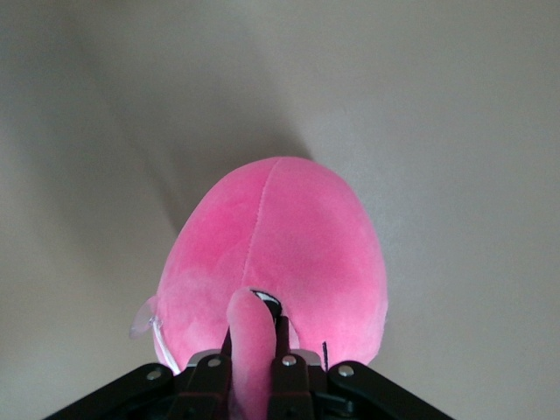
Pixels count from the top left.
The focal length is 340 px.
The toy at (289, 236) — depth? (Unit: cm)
Maybe 18.7 centimeters.
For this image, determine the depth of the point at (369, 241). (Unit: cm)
About 21.0 centimeters.
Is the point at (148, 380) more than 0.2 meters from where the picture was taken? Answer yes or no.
no
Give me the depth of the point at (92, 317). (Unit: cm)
The depth is 40.6 centimeters.
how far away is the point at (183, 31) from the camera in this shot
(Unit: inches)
13.8 inches, roughly.
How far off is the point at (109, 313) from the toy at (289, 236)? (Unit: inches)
Just about 12.6 inches.
